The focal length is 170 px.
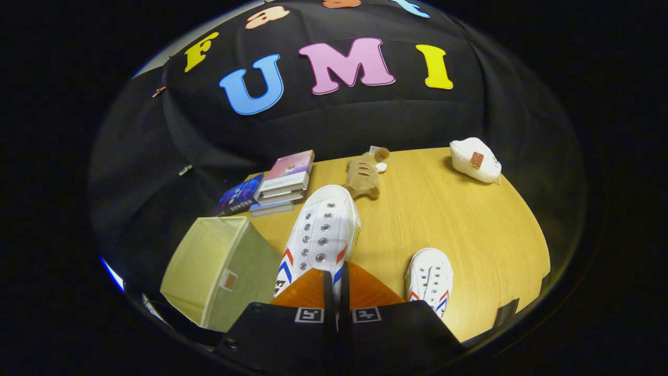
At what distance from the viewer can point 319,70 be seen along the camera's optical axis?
50.3 centimetres

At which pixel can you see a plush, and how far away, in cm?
(364, 178), 48.2 cm

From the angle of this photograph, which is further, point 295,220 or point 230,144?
point 230,144

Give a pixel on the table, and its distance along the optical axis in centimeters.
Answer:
(470, 219), 33.2 centimeters

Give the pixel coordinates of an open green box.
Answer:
[219, 269]

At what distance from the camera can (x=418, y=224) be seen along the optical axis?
1.222 ft

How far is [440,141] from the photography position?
0.692 metres

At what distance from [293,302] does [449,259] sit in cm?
33.5

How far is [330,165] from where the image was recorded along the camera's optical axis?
720 mm

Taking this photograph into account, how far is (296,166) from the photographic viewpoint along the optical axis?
1.892 feet

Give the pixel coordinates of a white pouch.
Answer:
[476,159]

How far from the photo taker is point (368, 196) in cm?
49.9

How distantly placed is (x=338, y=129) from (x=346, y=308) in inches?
29.20

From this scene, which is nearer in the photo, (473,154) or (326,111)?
(473,154)

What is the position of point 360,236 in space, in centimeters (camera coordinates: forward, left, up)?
(39.6, -5.2, -11.4)

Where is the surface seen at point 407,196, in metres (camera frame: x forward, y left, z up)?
(0.459, -0.194, -0.005)

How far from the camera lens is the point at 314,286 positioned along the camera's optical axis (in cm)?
9.8

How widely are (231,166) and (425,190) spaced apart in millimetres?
993

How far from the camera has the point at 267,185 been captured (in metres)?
0.514

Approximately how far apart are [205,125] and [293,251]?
1.004m

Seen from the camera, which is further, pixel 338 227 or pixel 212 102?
pixel 212 102
